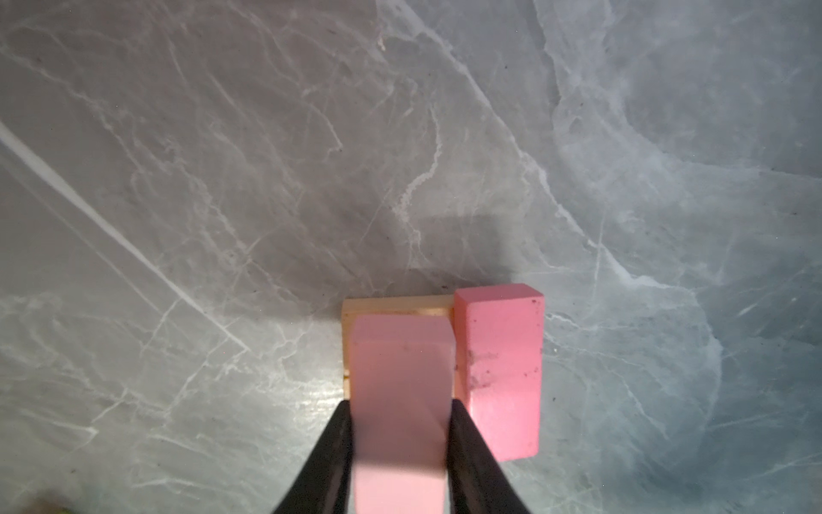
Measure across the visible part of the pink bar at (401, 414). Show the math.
Physical size: about 2.8 cm
Edge pixels: (352, 414), (450, 414)
Apparent size = 450 - 352 = 98 px
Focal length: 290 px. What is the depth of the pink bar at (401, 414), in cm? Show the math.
Distance = focal length * physical size / apparent size = 290 * 2.8 / 98 = 8.3 cm
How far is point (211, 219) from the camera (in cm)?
11.0
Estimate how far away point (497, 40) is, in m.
0.111
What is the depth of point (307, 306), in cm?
12.0
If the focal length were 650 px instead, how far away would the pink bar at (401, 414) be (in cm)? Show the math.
Distance = focal length * physical size / apparent size = 650 * 2.8 / 98 = 18.6 cm
